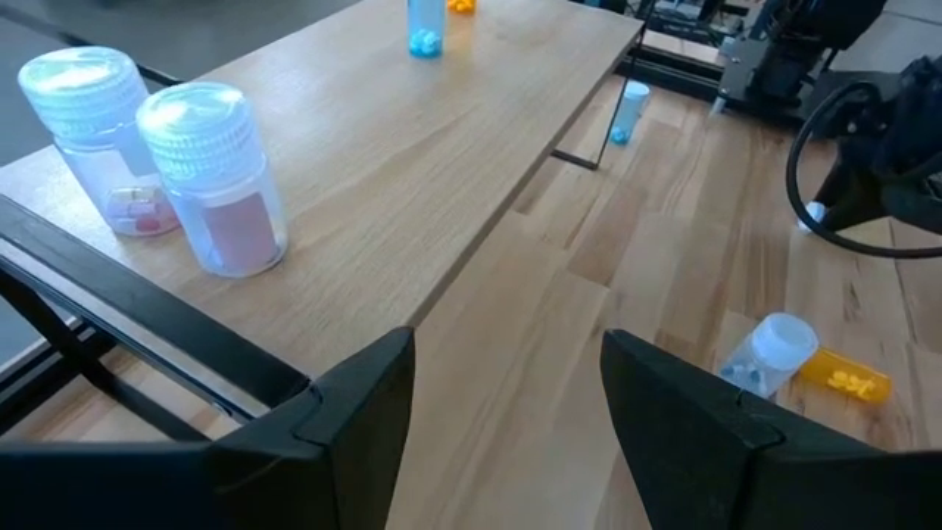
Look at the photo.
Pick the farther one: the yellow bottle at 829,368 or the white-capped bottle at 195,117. the yellow bottle
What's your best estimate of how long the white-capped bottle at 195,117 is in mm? My estimate is 66 mm.
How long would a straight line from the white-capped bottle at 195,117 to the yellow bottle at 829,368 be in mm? 399 mm
